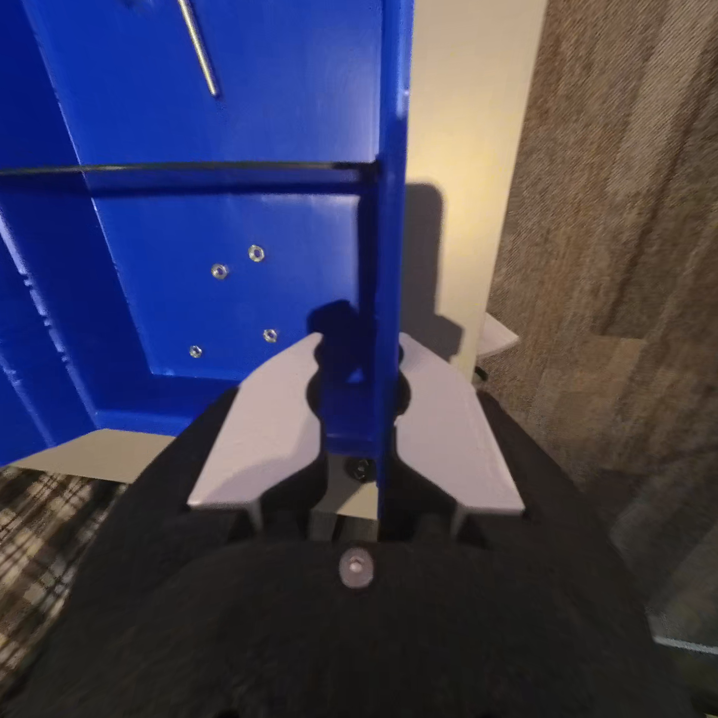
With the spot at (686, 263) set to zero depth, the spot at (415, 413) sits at -69 cm.
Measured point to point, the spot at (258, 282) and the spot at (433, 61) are 14 cm apart.
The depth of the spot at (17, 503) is 39 cm.
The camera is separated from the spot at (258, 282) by 20 cm.
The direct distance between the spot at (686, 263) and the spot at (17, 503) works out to 141 cm.
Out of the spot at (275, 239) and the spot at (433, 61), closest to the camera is the spot at (433, 61).
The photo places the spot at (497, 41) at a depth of 13 cm.
